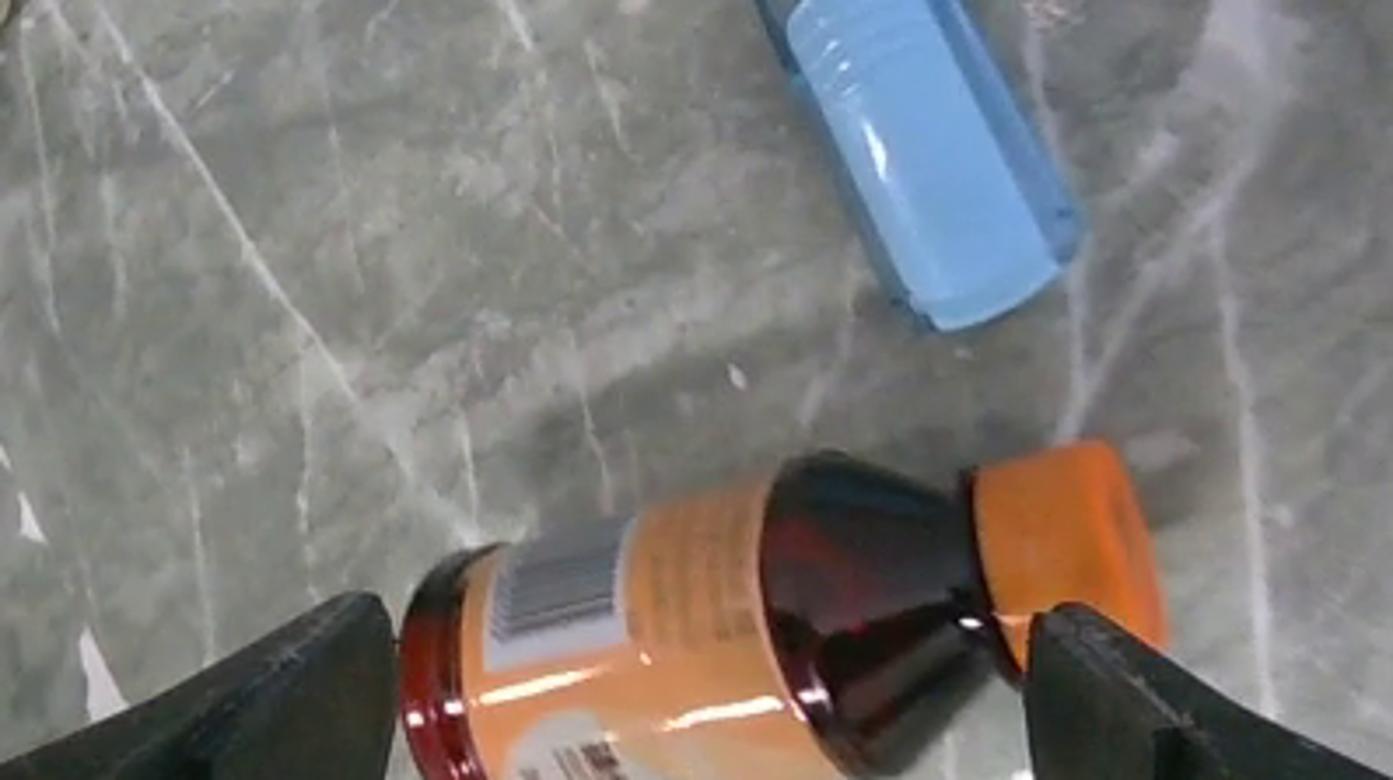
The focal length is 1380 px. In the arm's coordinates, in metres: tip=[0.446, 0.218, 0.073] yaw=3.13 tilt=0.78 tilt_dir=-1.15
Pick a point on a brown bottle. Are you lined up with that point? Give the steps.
Brown bottle: pixel (729, 648)
Going straight down, the gripper lands at: (794, 578)
Error right in the picture ≈ -0.007 m
Error up in the picture ≈ -0.009 m
Picture right, in the arm's axes = (cos(yaw), sin(yaw)) = (cos(3.13), sin(3.13)) = (-1.000, 0.012)
Picture up, in the arm's axes = (-sin(yaw), cos(yaw)) = (-0.012, -1.000)
Move = error right × picture right + error up × picture up = -0.007 × (-1.000, 0.012) + (-0.009) × (-0.012, -1.000) = (0.007, 0.009) m
Goal = tip + move = (0.446, 0.218) + (0.007, 0.009) = (0.453, 0.227) m
Length of the move = √(0.007² + 0.009²) = 0.011 m
Lined up (within 0.02 m)? 0.011 < 0.02, so yes
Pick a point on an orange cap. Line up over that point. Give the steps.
Orange cap: pixel (1058, 512)
Going straight down, the gripper lands at: (794, 578)
Error right in the picture ≈ 0.030 m
Error up in the picture ≈ 0.008 m
Picture right, in the arm's axes = (cos(yaw), sin(yaw)) = (cos(3.13), sin(3.13)) = (-1.000, 0.012)
Picture up, in the arm's axes = (-sin(yaw), cos(yaw)) = (-0.012, -1.000)
Move = error right × picture right + error up × picture up = 0.030 × (-1.000, 0.012) + 0.008 × (-0.012, -1.000) = (-0.030, -0.008) m
Goal = tip + move = (0.446, 0.218) + (-0.030, -0.008) = (0.416, 0.210) m
Length of the move = √((-0.030)² + (-0.008)²) = 0.031 m
Already lined up (within 0.02 m)? 0.031 ≥ 0.02, so no
